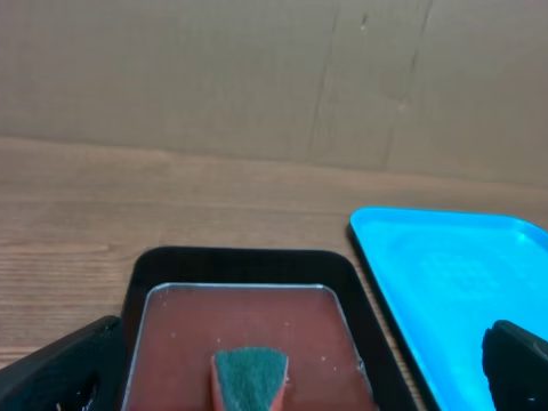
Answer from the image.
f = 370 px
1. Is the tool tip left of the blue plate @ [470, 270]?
yes
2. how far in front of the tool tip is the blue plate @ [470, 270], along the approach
293 mm
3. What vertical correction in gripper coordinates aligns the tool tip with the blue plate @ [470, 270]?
down by 191 mm
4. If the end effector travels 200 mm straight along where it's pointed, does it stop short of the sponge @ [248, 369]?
no
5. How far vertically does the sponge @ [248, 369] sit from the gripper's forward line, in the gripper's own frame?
down by 133 mm
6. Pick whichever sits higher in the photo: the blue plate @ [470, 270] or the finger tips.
the blue plate @ [470, 270]
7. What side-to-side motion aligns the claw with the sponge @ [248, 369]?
left by 38 mm
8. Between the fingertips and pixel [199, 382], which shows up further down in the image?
pixel [199, 382]
